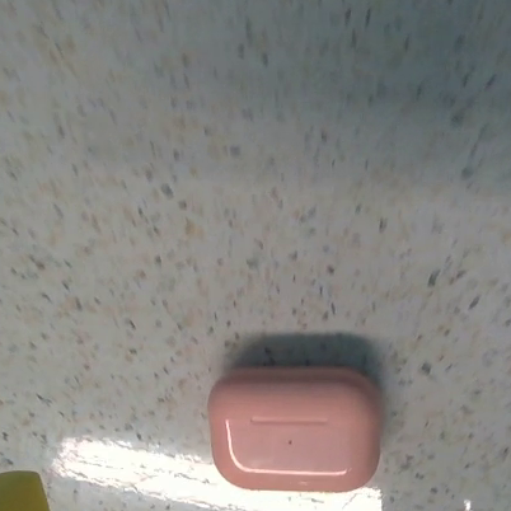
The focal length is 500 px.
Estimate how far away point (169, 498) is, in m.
0.201
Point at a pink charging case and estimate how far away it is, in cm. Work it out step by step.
Position in the image: (291, 429)
Endpoints: (211, 429), (379, 429)
Size in the image = 379 - 211 = 168 px
Physical size ≈ 5.7 cm
Depth = focal length × physical size / size in the image = 500 × 5.7 / 168 = 17.0 cm
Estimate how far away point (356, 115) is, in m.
0.164
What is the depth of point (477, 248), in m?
0.166
